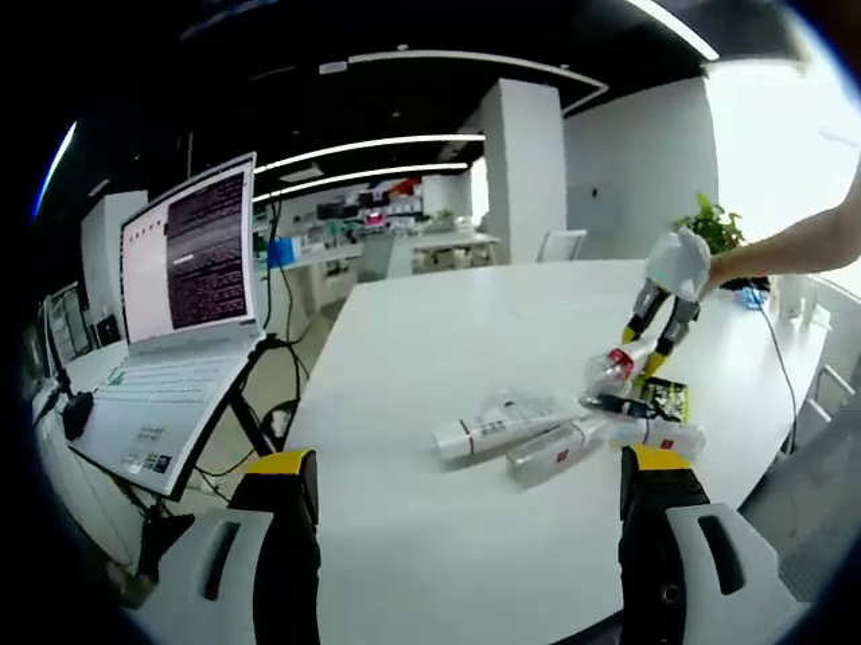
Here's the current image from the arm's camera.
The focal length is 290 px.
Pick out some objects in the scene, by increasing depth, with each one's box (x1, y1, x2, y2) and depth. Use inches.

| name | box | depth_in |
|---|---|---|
| white chair | [537, 230, 587, 262] | 52.3 |
| blue box | [268, 238, 296, 269] | 86.8 |
| green potted plant | [425, 208, 455, 232] | 159.6 |

